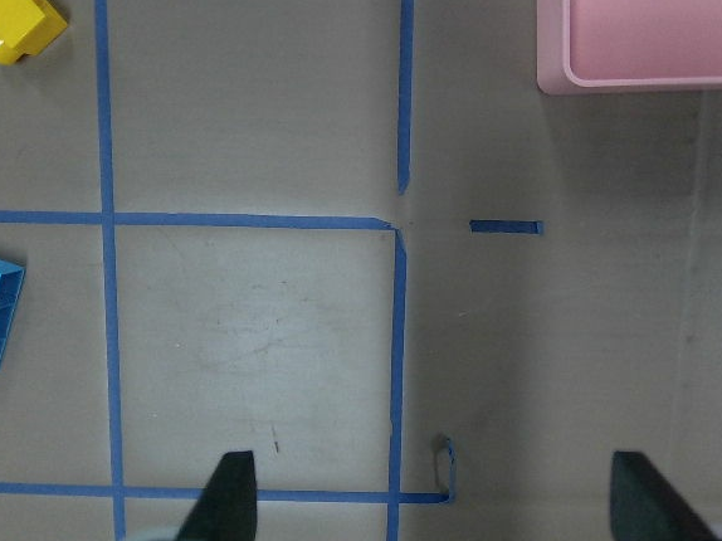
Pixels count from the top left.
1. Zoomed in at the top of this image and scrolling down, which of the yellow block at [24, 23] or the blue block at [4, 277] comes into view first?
The yellow block.
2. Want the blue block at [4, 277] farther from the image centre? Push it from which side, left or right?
Right.
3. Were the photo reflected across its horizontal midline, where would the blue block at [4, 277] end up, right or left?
Left.
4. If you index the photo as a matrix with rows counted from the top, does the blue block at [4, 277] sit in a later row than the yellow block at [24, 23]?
Yes.
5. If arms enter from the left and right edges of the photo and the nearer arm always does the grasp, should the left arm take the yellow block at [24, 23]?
Yes.
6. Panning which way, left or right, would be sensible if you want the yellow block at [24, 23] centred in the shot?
Left.
